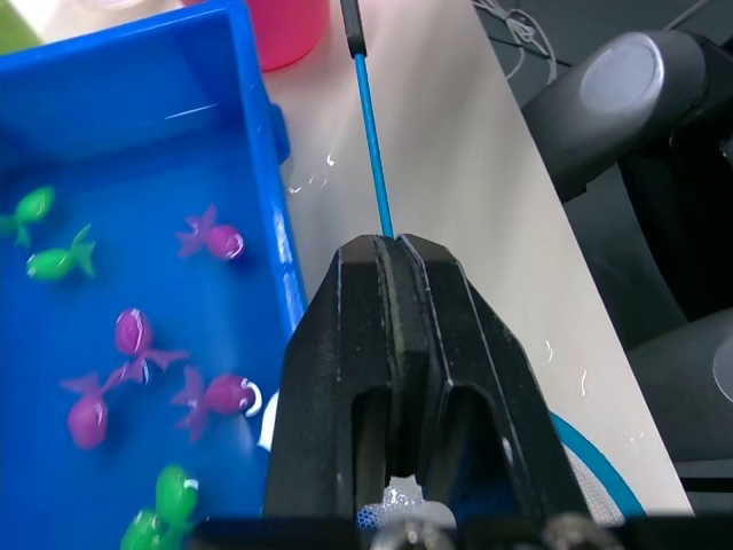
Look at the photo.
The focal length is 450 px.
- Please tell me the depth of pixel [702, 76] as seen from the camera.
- 34.6 cm
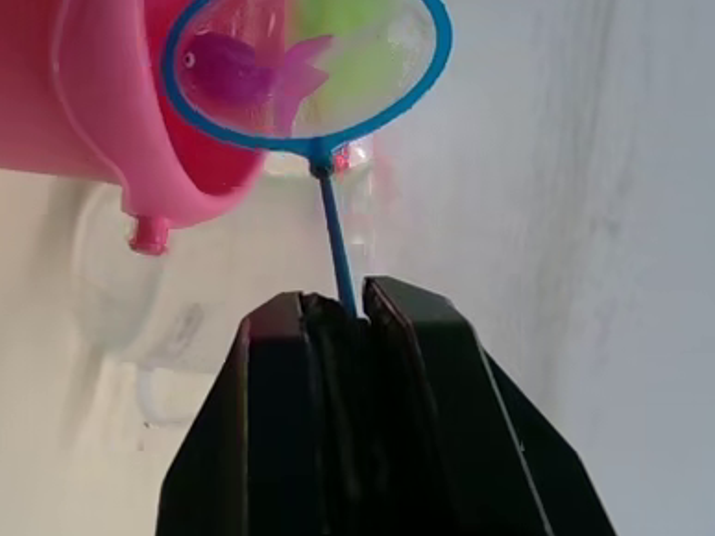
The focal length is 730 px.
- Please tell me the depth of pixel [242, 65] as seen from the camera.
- 16.1 cm
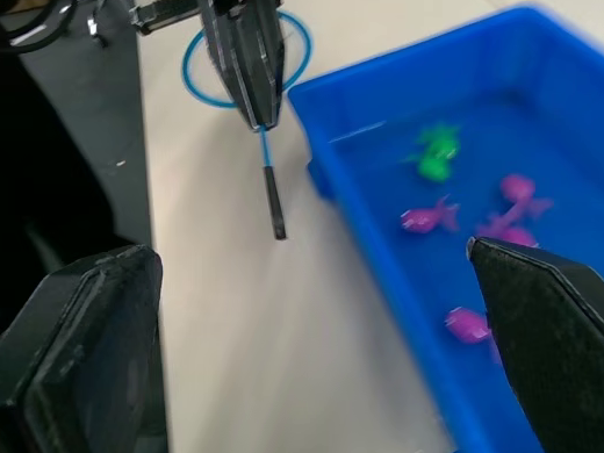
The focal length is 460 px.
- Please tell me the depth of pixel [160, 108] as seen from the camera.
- 48.0 cm
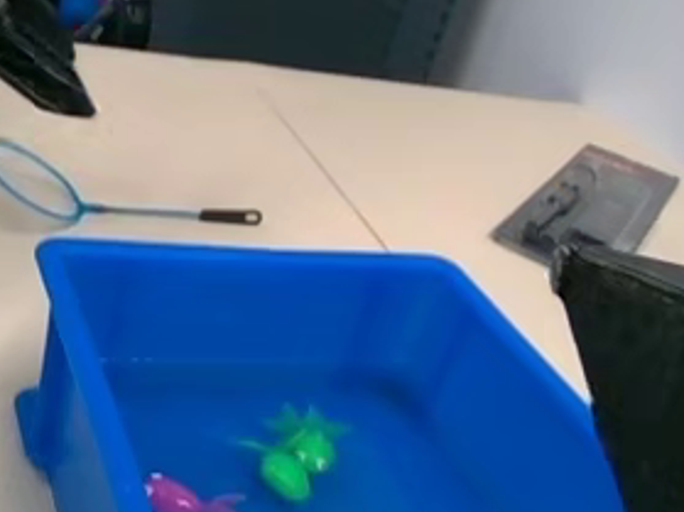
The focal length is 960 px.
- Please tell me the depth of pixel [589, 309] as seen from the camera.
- 10.1 cm
